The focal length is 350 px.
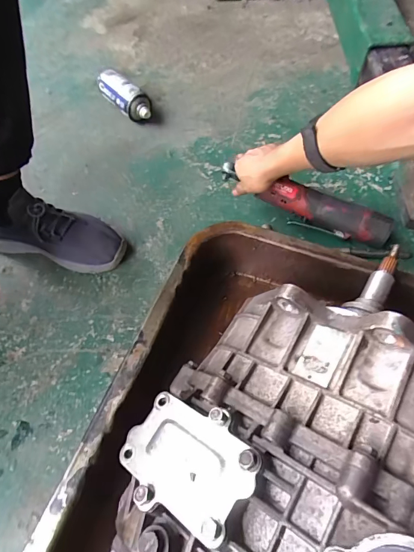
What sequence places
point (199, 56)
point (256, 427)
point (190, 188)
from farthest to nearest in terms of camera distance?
point (199, 56) > point (190, 188) > point (256, 427)

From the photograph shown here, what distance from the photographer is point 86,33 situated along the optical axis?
97.0 cm

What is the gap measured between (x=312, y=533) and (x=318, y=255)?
1.017ft

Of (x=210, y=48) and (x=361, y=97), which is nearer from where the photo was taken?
(x=361, y=97)

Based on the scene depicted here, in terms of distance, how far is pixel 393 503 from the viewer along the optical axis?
0.244 m

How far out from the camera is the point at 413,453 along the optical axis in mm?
267

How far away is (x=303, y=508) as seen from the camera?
267 millimetres

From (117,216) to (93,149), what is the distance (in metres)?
0.213

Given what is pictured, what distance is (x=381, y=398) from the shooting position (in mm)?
289

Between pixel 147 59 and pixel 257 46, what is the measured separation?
0.934ft

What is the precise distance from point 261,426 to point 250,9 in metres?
1.135

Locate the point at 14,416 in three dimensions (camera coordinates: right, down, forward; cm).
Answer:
(-26.7, 19.5, 49.1)

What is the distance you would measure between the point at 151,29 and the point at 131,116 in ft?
1.307

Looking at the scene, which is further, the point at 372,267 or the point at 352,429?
the point at 372,267

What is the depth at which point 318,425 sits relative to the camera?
0.296 meters

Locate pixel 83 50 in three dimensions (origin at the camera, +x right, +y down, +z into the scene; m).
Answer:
(-0.328, -0.600, 0.939)

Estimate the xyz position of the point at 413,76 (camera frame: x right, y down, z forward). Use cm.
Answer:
(16.8, -16.2, 28.7)

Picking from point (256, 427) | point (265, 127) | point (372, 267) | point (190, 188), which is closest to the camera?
point (256, 427)

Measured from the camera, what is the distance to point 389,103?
308mm

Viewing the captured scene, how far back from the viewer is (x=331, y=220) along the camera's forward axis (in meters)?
0.579

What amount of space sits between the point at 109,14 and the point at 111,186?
66.8 cm

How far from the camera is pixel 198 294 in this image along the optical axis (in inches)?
21.83

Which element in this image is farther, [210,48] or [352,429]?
[210,48]
